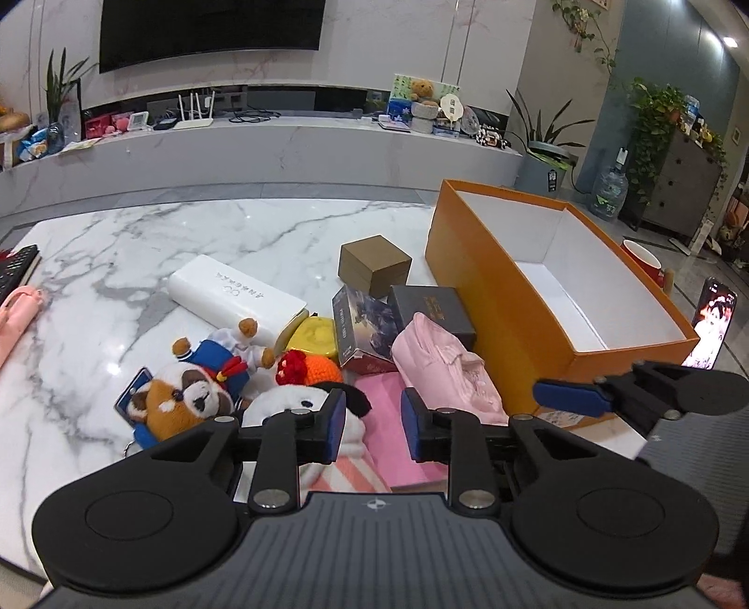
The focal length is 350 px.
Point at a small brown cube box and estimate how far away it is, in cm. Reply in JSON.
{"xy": [370, 265], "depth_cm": 35.5}
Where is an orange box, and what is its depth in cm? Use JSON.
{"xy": [532, 248], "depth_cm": 48.6}
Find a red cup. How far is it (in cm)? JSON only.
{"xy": [646, 261], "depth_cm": 44.0}
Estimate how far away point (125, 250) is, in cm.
39.0
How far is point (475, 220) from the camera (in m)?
0.32
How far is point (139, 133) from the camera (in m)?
1.26
